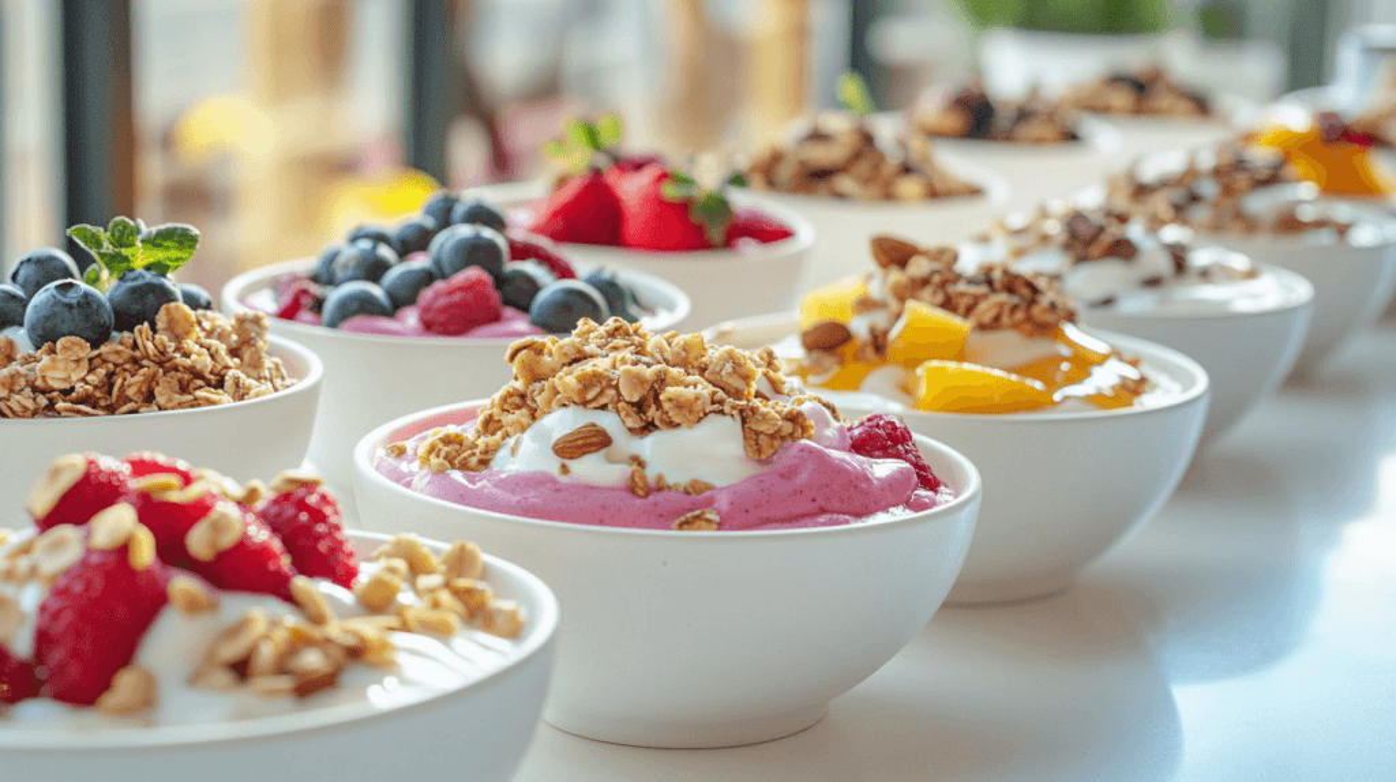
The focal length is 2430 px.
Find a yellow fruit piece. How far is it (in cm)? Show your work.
Position in the image: (976, 388)
Edges: (915, 383), (1054, 401)
Apparent size = sqrt((1054 - 915)^2 + (401 - 383)^2) = 140 px
Actual size: about 3.8 cm
Depth = focal length * actual size / apparent size = 2430 * 3.8 / 140 = 66.0 cm
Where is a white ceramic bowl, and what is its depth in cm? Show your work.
Position in the image: (706, 606)
Edges: (363, 519), (924, 623)
Apparent size = sqrt((924 - 363)^2 + (623 - 519)^2) = 571 px
Actual size: about 12.5 cm
Depth = focal length * actual size / apparent size = 2430 * 12.5 / 571 = 53.2 cm
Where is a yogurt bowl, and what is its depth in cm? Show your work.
Position in the image: (1047, 469)
Edges: (712, 335), (1177, 481)
Apparent size = sqrt((1177 - 712)^2 + (481 - 335)^2) = 487 px
Actual size: about 13.1 cm
Depth = focal length * actual size / apparent size = 2430 * 13.1 / 487 = 65.4 cm
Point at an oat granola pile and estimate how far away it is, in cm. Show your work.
Position in the image: (627, 394)
Edges: (389, 447), (815, 398)
Apparent size = sqrt((815 - 389)^2 + (447 - 398)^2) = 429 px
Actual size: about 10.1 cm
Depth = focal length * actual size / apparent size = 2430 * 10.1 / 429 = 57.2 cm
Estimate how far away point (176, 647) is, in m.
0.448
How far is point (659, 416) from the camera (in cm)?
55.5
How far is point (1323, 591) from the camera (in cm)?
70.8
